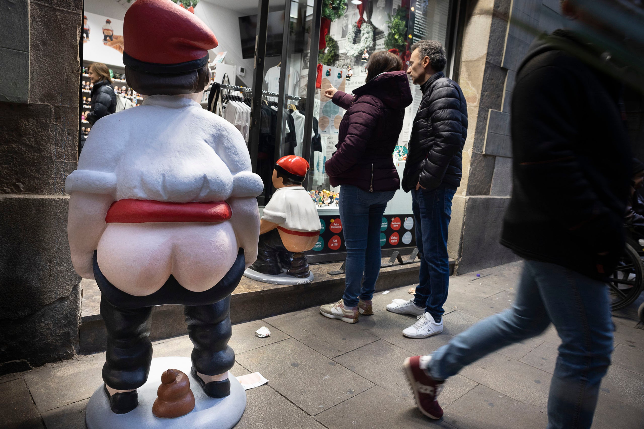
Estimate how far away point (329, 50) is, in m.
4.750
